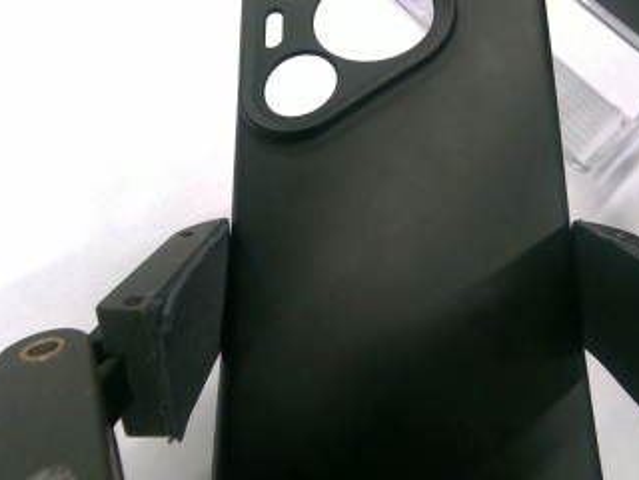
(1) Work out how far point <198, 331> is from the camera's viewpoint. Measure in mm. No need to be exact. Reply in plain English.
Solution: The camera's distance to point <198, 331> comes out to 83 mm.
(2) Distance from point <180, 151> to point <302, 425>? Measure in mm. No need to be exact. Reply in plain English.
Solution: The segment joining point <302, 425> and point <180, 151> has a length of 143 mm.
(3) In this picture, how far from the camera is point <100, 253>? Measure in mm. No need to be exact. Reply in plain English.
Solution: Seen from the camera, point <100, 253> lies at a depth of 164 mm.
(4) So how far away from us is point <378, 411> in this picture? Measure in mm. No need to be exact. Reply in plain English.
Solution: The distance from the camera to point <378, 411> is 86 mm.
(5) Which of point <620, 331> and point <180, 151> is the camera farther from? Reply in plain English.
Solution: When point <620, 331> and point <180, 151> are compared by camera distance, the farther is point <180, 151>.
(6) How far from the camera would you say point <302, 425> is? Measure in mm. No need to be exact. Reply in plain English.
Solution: Point <302, 425> lies at roughly 88 mm from the camera.
